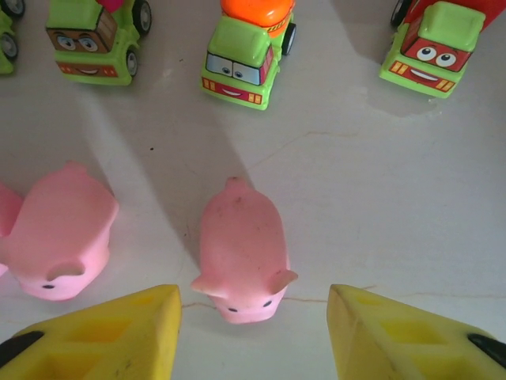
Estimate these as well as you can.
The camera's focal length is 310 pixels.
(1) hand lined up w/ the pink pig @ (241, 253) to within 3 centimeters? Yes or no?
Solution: yes
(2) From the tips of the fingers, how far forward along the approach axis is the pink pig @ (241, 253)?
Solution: approximately 0.9 centimeters
